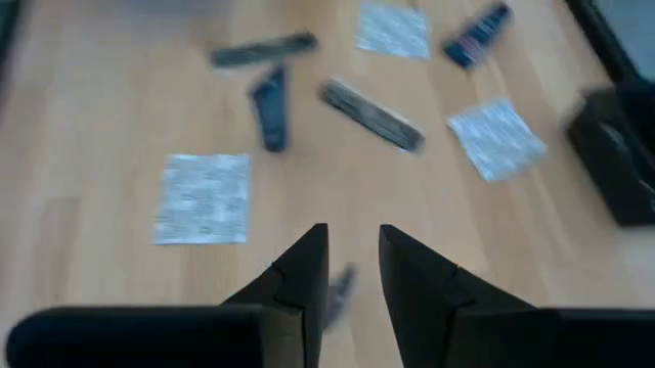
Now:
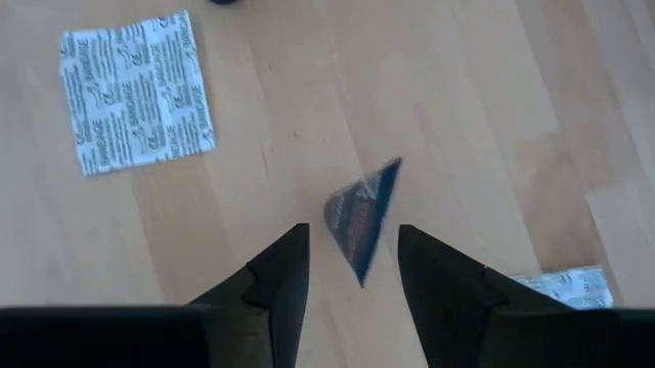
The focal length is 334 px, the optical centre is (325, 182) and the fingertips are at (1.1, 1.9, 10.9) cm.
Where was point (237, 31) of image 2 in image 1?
[278, 169]
